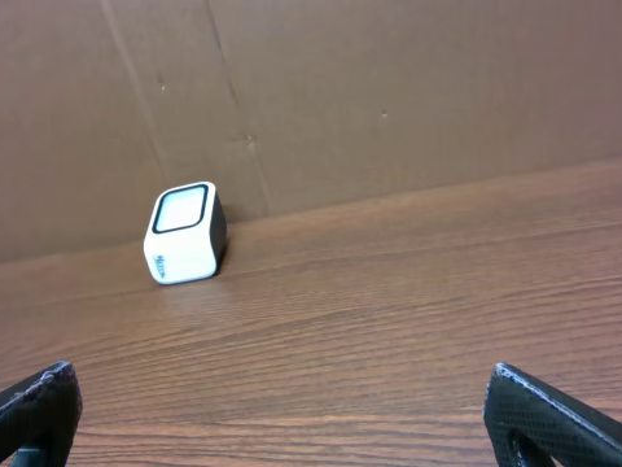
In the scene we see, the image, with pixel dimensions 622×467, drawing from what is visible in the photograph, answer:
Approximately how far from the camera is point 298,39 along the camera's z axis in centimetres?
54.0

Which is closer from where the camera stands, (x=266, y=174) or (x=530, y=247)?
(x=530, y=247)

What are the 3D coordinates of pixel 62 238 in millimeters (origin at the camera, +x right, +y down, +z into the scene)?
(-455, 8, 735)

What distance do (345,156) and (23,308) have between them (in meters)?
0.505

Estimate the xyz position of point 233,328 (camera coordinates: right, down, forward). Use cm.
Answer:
(-7.9, 9.6, 42.1)

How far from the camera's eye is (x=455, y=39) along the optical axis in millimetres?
524

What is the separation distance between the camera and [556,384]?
0.293 meters

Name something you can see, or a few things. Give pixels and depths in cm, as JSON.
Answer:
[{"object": "brown cardboard backing", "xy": [388, 91], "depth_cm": 56.0}]

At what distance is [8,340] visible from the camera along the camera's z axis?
49.8 centimetres

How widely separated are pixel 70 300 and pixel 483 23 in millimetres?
639

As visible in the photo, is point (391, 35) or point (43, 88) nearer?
point (391, 35)

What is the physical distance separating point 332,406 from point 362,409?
0.022 m

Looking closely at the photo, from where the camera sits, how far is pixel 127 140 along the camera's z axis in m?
0.632

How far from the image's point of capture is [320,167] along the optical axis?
2.030 feet

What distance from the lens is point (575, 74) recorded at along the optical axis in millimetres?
531

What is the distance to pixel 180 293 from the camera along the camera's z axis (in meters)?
0.504

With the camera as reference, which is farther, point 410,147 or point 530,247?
point 410,147

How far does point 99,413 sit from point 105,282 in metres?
0.266
